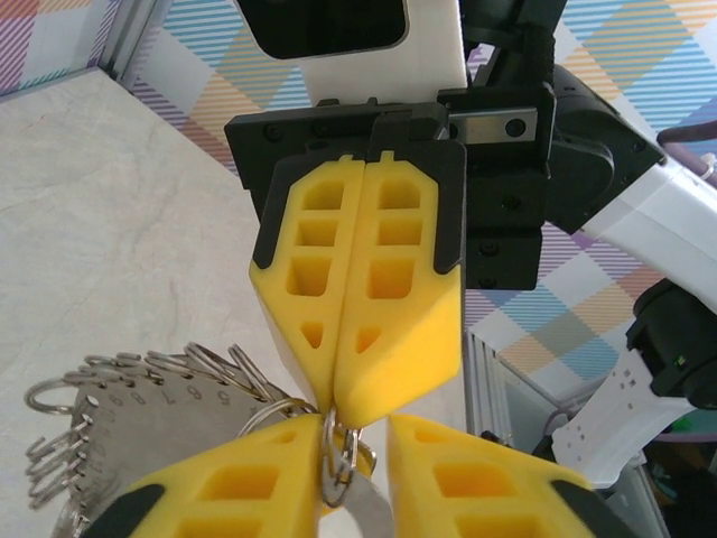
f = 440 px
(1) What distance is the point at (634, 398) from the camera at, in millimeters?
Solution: 406 millimeters
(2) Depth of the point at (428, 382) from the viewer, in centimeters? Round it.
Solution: 10 centimeters
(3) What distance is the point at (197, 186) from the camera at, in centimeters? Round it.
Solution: 58 centimeters
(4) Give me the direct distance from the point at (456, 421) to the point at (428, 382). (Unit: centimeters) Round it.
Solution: 60 centimeters
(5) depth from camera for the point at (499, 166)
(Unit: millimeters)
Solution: 139 millimeters
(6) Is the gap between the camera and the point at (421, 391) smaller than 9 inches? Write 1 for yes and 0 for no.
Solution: 1
